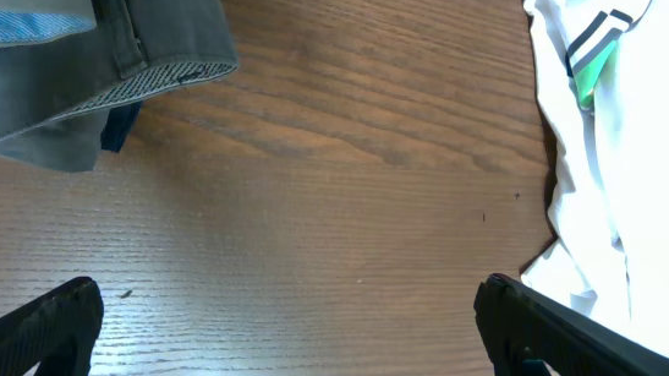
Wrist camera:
1. What direction, left or right, puts the gripper in line with the white cloth seen at 607,271? Tell me briefly.
That's right.
2. How far does the hand need to go straight ahead to be even with the white cloth seen at 607,271? In m, please. Tell me briefly.
0.186 m more.
